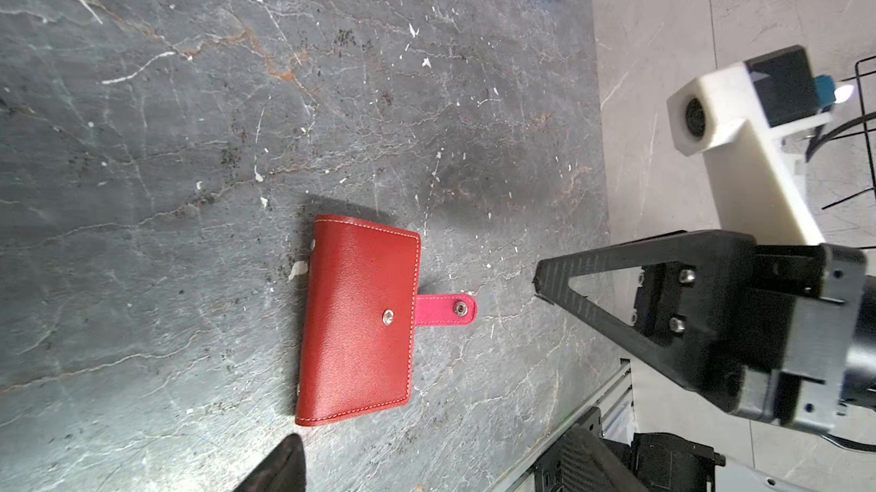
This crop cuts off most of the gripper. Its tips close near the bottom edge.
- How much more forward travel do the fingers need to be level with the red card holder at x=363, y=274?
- 12.1 cm.
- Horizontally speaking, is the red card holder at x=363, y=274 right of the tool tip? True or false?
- False.
